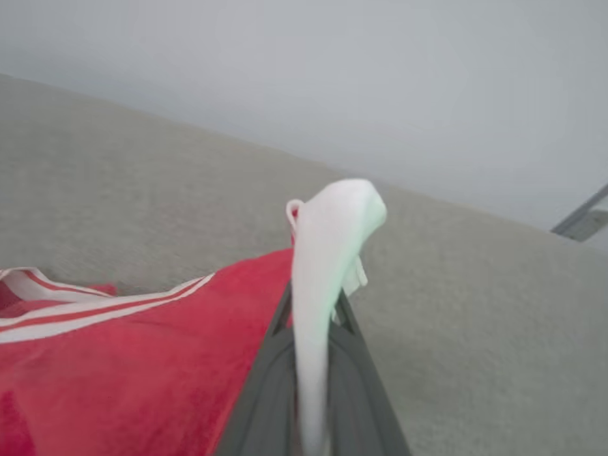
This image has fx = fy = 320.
**Question:** the spot at x=102, y=15 or the spot at x=219, y=180 nearer to camera
A: the spot at x=219, y=180
B: the spot at x=102, y=15
**Answer:** A

**Question:** the spot at x=214, y=221 or the spot at x=464, y=94 nearer to camera
A: the spot at x=464, y=94
B: the spot at x=214, y=221
**Answer:** B

**Question:** the spot at x=257, y=111 or the spot at x=264, y=51 nearer to camera
A: the spot at x=264, y=51
B: the spot at x=257, y=111
**Answer:** A

**Question:** I'd like the distance from the camera to the spot at x=324, y=152.
A: 47.1 cm
B: 66.7 cm
C: 33.3 cm
**Answer:** A

